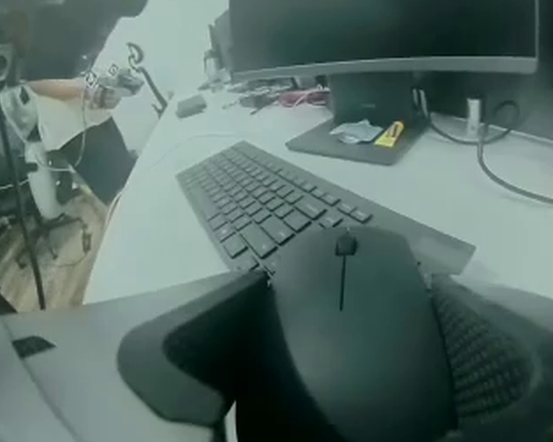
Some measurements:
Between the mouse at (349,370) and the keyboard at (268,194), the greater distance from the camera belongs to the keyboard.
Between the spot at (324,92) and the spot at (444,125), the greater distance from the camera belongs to the spot at (324,92).
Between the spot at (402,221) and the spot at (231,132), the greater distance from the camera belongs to the spot at (231,132).
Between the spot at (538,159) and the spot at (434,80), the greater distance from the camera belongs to the spot at (434,80).
